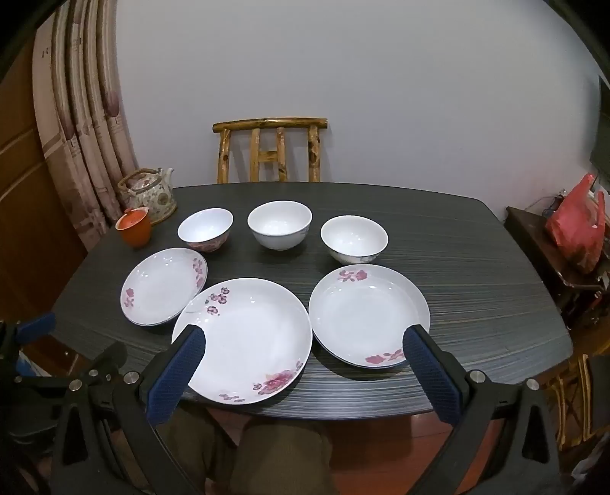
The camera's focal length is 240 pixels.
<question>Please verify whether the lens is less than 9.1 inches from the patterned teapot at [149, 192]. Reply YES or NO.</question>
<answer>NO.</answer>
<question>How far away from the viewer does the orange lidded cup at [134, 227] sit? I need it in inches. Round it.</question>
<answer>15</answer>
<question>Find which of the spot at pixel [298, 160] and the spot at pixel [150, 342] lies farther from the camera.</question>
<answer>spot at pixel [298, 160]</answer>
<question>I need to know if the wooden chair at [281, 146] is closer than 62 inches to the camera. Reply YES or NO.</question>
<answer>YES.</answer>
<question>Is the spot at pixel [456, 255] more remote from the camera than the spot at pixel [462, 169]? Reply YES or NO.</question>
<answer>NO.</answer>
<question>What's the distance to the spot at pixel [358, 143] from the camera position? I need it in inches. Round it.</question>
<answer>27</answer>
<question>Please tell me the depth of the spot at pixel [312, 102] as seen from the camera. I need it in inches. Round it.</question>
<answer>24</answer>
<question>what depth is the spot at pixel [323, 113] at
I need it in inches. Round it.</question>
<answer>24</answer>
